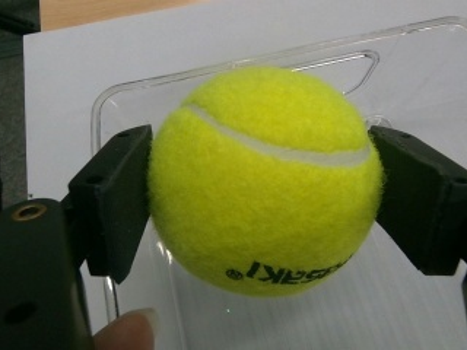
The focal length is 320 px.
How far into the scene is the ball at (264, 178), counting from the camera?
0.077 m

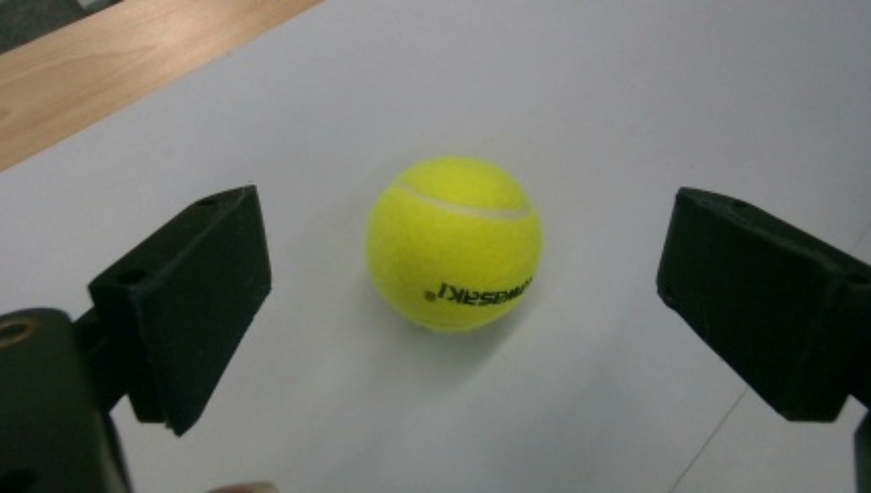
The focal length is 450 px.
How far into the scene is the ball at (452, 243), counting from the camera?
0.143 m

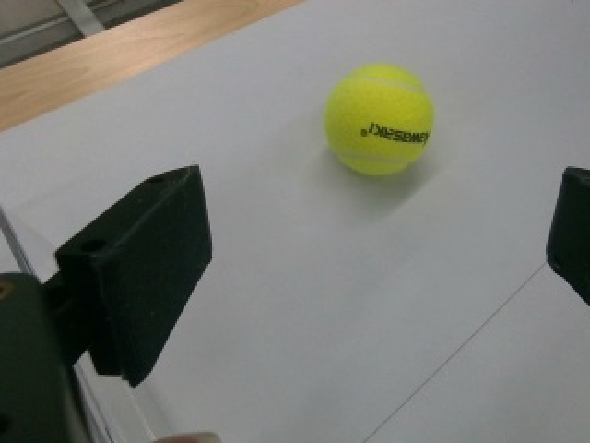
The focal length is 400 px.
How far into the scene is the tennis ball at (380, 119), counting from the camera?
0.216 m

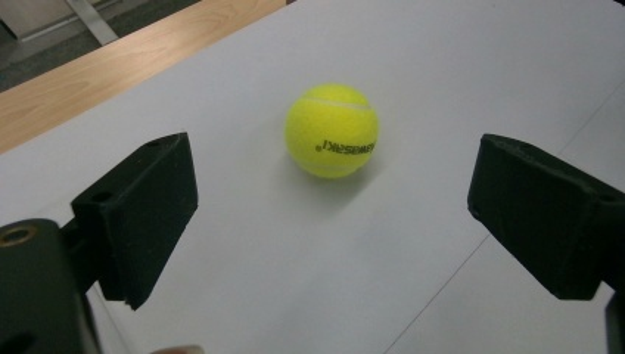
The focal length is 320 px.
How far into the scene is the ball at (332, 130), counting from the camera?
0.201 m

